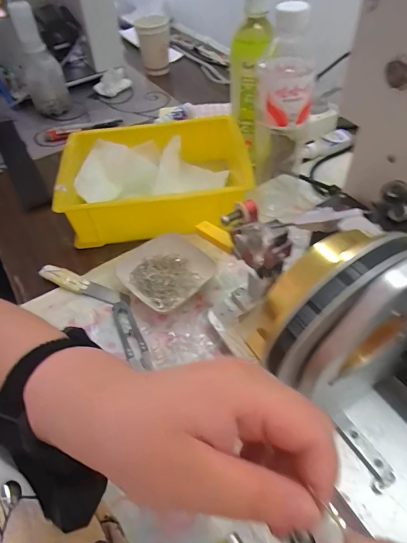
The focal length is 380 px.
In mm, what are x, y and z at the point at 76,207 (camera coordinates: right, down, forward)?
(-149, -75, 441)

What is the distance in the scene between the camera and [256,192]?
55.6cm

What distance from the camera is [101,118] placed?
71.6cm

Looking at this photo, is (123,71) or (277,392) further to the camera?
(123,71)

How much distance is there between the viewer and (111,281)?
0.463 m

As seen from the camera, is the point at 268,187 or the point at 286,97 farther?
the point at 268,187

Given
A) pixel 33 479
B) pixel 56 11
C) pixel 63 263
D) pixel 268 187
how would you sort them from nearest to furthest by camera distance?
pixel 33 479 < pixel 63 263 < pixel 268 187 < pixel 56 11

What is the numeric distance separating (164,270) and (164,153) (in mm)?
221

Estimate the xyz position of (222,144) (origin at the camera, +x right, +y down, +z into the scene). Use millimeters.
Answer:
(28, -187, 555)

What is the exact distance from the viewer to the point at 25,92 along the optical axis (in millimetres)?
734

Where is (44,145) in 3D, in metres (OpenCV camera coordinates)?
(-0.281, -0.222, 0.664)

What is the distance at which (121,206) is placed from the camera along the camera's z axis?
1.466 feet

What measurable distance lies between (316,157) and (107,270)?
0.363 m

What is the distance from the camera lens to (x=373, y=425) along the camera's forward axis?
12.40 inches

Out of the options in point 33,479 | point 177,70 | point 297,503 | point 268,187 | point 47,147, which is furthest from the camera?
point 177,70

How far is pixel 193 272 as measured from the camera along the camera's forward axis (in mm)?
456

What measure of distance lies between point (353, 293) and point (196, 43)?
0.857m

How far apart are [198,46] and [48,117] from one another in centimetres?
37.4

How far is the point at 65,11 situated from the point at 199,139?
0.442 metres

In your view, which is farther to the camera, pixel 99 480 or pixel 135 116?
pixel 135 116

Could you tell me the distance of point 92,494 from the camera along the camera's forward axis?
0.231 m

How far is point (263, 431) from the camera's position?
0.150 metres

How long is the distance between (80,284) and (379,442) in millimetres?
347
